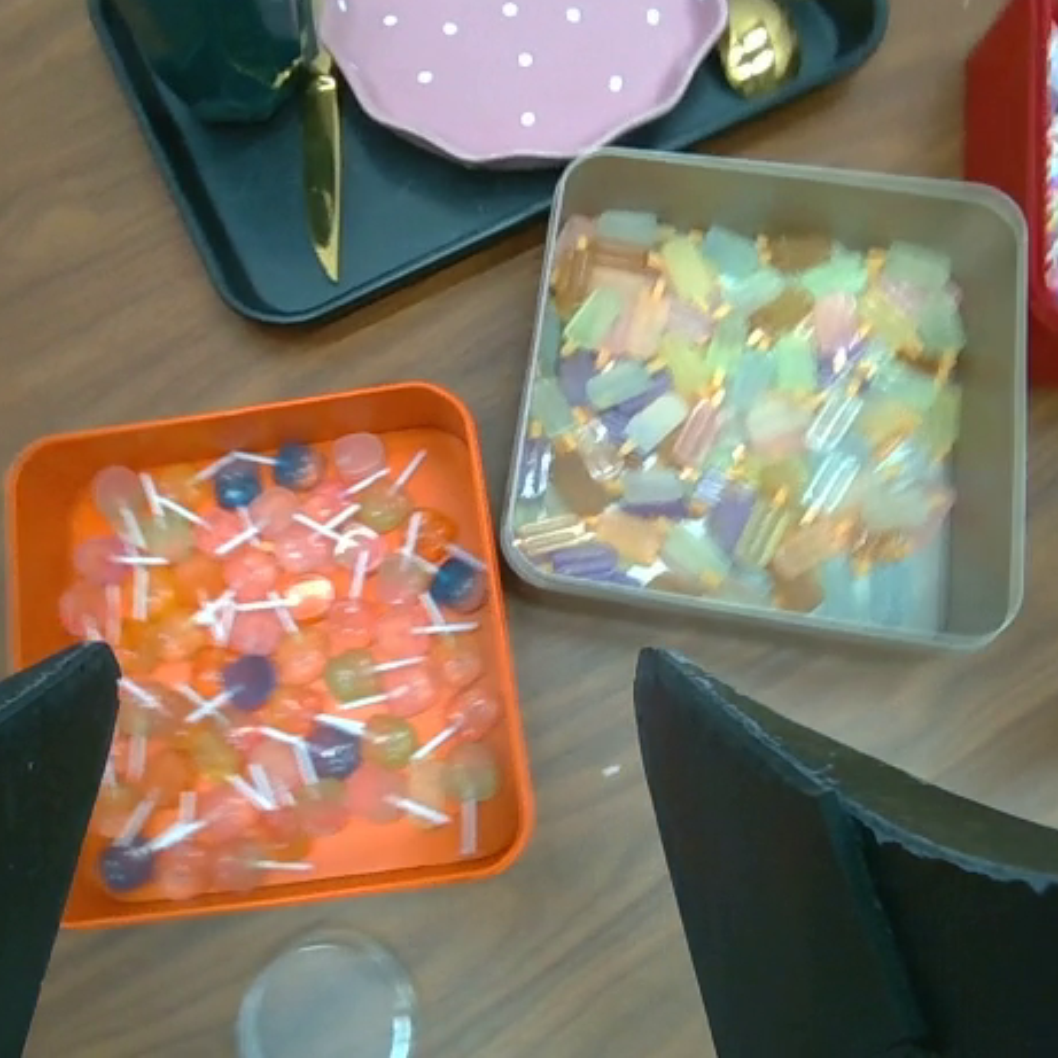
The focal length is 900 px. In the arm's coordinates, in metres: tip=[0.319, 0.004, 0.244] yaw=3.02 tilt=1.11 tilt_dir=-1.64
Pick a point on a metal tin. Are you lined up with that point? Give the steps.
Metal tin: pixel (967, 221)
Spot straight below the gripper: (456, 720)
Gap right in the picture ~ 0.214 m
Gap up in the picture ~ 0.196 m
Picture right, in the arm's axes = (cos(yaw), sin(yaw)) = (cos(3.02), sin(3.02)) = (-0.993, 0.121)
Picture up, in the arm's axes = (-sin(yaw), cos(yaw)) = (-0.121, -0.993)
Move = gap right * picture right + gap up * picture up = 0.214 * (-0.993, 0.121) + 0.196 * (-0.121, -0.993) = (-0.236, -0.169) m
Target = tip + move = (0.319, 0.004) + (-0.236, -0.169) = (0.083, -0.165) m
Length of the move = sqrt((-0.236)**2 + (-0.169)**2) = 0.290 m
Lined up (within 0.02 m)? 0.290 >= 0.02, so no
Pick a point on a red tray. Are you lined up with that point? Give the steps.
Red tray: pixel (1001, 95)
Spot straight below the gripper: (456, 720)
Gap right in the picture ~ 0.244 m
Gap up in the picture ~ 0.266 m
Picture right, in the arm's axes = (cos(yaw), sin(yaw)) = (cos(3.02), sin(3.02)) = (-0.993, 0.121)
Picture up, in the arm's axes = (-sin(yaw), cos(yaw)) = (-0.121, -0.993)
Move = gap right * picture right + gap up * picture up = 0.244 * (-0.993, 0.121) + 0.266 * (-0.121, -0.993) = (-0.274, -0.235) m
Target = tip + move = (0.319, 0.004) + (-0.274, -0.235) = (0.045, -0.231) m
Length of the move = sqrt((-0.274)**2 + (-0.235)**2) = 0.361 m
Lined up (within 0.02 m)? 0.361 >= 0.02, so no
